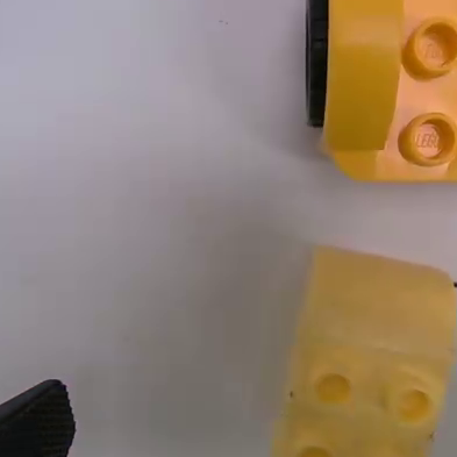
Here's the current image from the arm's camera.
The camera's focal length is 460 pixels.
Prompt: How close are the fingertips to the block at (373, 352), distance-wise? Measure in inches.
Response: Right now, the block at (373, 352) is 0.8 inches from the gripper tips.

